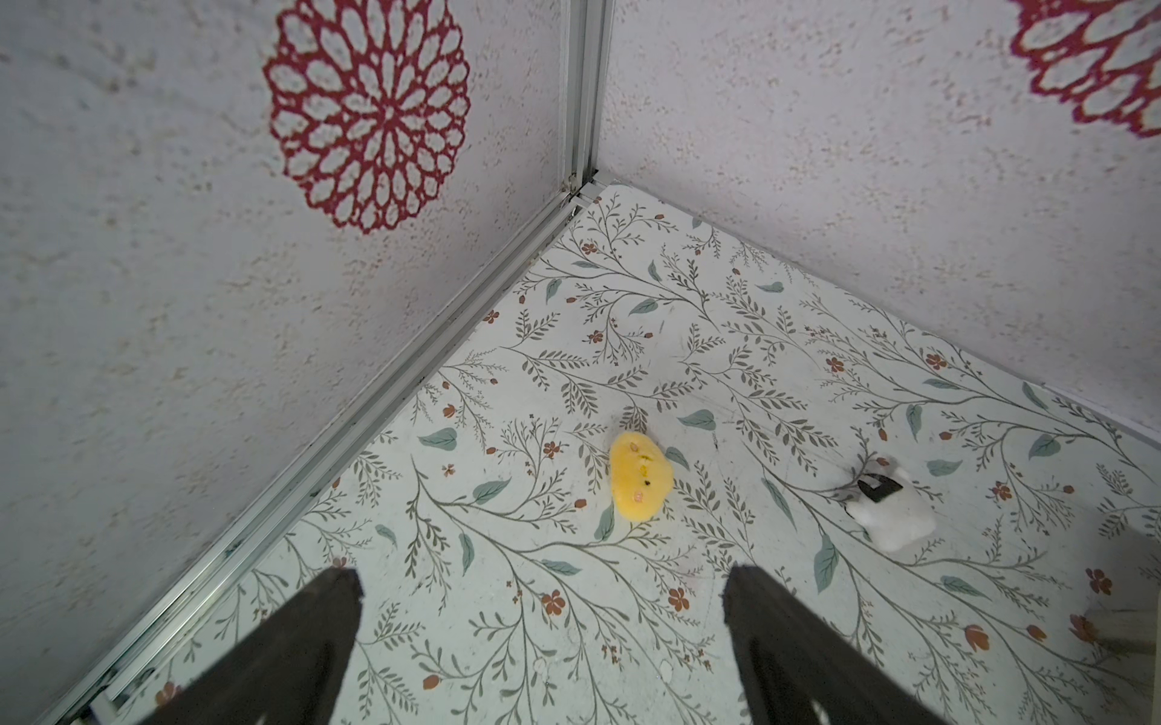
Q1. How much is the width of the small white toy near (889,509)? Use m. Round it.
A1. 0.05

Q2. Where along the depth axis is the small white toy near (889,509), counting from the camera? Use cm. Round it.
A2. 29

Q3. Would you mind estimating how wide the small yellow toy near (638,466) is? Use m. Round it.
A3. 0.05

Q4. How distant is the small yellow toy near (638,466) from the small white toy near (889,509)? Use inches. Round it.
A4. 7

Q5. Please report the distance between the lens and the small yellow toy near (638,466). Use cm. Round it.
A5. 31

